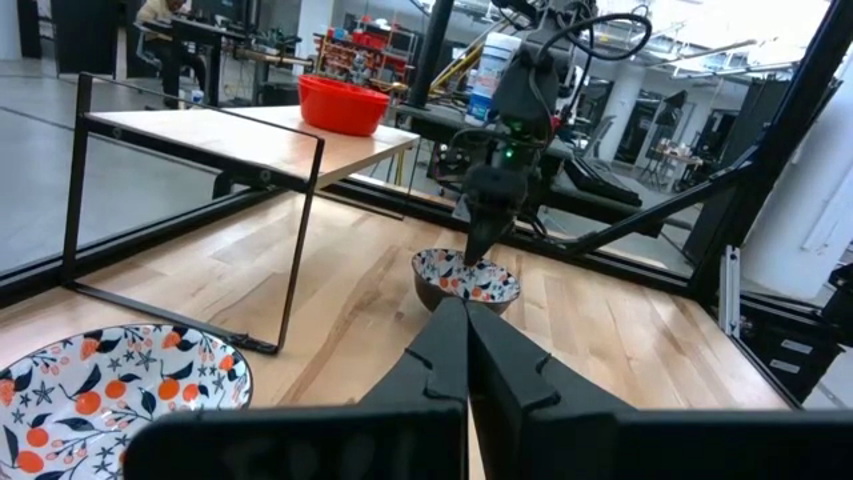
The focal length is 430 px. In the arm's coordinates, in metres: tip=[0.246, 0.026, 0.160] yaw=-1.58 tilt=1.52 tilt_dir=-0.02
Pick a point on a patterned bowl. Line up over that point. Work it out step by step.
Patterned bowl: at (93, 386)
Spot straight below the gripper: below the picture
Offset right in the picture: about -0.201 m
Offset up in the picture: about 0.135 m
Picture right, in the arm's axes = (cos(yaw), sin(yaw)) = (cos(-1.58), sin(-1.58)) = (-0.009, -1.000)
Picture up, in the arm's axes = (-sin(yaw), cos(yaw)) = (1.000, -0.009)
Move = offset right * picture right + offset up * picture up = -0.201 * (-0.009, -1.000) + 0.135 * (1.000, -0.009) = (0.137, 0.200) m
Goal = tip + move = (0.246, 0.026) + (0.137, 0.200) = (0.383, 0.226) m
Distance to move = sqrt(0.137^2 + 0.200^2) = 0.242 m
Lined up to begin with (within 0.02 m)? 0.242 >= 0.02, so no
